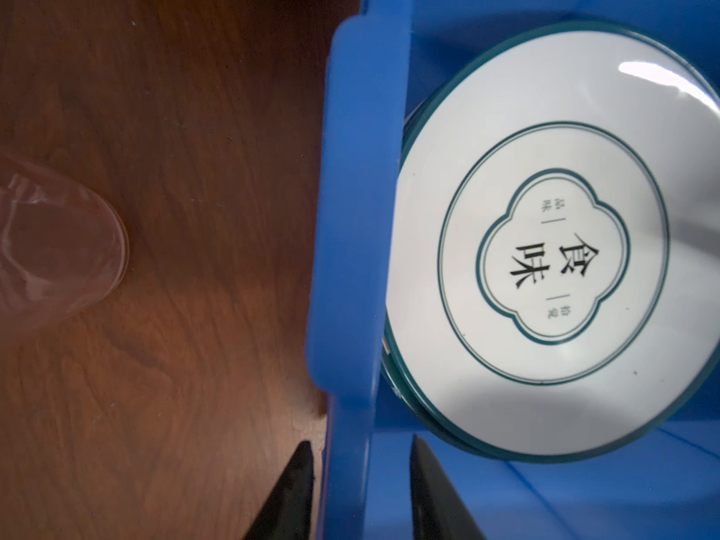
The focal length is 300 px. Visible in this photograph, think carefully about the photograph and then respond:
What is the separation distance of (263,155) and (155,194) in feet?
0.185

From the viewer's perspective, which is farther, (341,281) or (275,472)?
(275,472)

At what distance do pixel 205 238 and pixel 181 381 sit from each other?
0.240ft

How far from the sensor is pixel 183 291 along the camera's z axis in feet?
0.529

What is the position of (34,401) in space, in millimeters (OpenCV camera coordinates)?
(-161, 61, 150)

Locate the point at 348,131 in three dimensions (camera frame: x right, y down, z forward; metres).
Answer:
(-0.003, -0.033, 0.078)

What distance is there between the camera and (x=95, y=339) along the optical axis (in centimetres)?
15.4

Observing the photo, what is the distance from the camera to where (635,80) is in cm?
14.5

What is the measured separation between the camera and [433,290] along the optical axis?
15.2cm

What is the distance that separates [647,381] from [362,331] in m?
0.189

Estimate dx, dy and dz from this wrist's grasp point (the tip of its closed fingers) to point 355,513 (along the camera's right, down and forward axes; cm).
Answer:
(-0.2, 0.9, -1.0)

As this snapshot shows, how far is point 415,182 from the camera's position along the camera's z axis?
0.463 feet

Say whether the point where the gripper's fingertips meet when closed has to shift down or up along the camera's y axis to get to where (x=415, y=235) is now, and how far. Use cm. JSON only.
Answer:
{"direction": "up", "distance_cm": 6.9}

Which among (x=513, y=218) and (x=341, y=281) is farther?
(x=513, y=218)

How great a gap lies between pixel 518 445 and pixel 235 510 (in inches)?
6.41

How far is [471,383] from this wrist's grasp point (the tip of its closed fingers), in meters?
0.087

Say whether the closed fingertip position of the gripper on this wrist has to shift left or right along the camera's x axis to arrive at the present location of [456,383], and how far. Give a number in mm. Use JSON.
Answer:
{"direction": "right", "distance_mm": 50}

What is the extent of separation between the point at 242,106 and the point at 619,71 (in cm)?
18.4

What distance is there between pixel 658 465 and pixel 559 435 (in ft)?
0.226

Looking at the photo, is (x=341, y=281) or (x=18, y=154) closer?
(x=341, y=281)

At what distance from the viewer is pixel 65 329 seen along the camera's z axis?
15.1cm

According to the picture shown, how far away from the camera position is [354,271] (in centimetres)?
8.0

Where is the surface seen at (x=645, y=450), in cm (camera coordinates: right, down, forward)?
(17.8, 10.5, 18.2)

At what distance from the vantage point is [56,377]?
151 mm

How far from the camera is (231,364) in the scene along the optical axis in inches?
6.60
